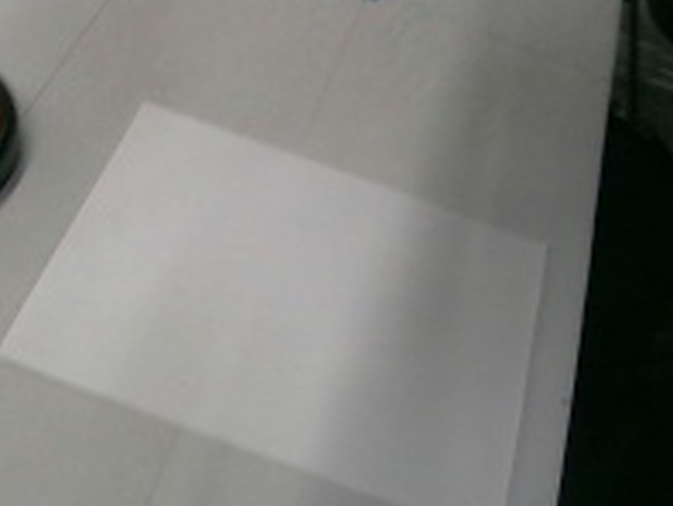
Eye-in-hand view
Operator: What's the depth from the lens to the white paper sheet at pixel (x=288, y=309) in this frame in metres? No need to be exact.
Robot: 0.23m
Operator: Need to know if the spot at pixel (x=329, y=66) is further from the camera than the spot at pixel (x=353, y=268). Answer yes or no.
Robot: yes
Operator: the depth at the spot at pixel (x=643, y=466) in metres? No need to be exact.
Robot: 0.24m
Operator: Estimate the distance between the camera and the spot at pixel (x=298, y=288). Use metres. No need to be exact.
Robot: 0.23m
